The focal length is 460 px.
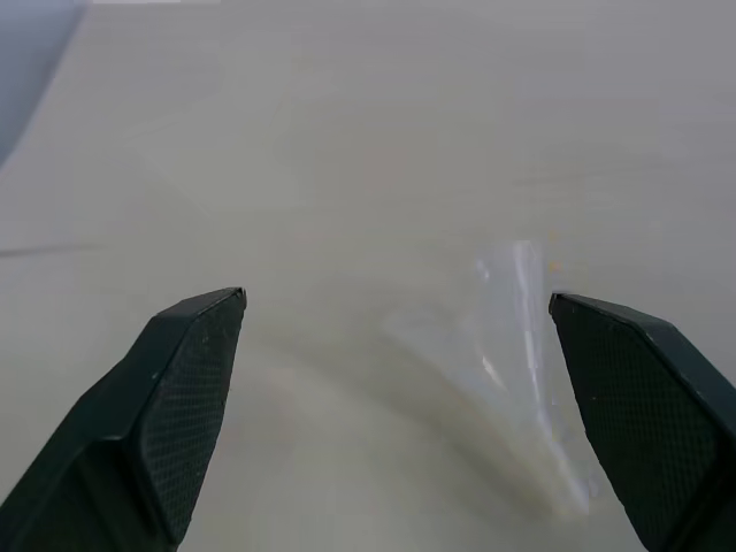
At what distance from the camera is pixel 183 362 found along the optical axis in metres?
0.067

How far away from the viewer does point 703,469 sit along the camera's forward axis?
0.191 ft

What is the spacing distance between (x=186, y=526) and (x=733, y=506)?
0.074m

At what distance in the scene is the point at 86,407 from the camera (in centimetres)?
5.8

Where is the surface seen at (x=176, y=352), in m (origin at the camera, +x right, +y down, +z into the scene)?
(-0.028, 0.011, 0.066)

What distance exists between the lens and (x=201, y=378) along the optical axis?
73 millimetres

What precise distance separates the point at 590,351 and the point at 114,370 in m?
0.080

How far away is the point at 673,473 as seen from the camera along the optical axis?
2.46 inches

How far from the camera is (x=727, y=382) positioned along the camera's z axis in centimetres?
6.1

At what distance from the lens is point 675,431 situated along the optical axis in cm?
6.2

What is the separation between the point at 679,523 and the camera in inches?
2.41

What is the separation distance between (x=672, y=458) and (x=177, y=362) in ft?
0.235

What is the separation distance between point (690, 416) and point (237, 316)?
8.0 centimetres

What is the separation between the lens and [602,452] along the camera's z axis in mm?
79

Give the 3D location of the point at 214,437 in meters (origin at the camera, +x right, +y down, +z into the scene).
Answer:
(-0.027, 0.028, 0.079)

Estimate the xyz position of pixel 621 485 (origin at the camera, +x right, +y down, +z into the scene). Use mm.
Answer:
(41, 34, 73)
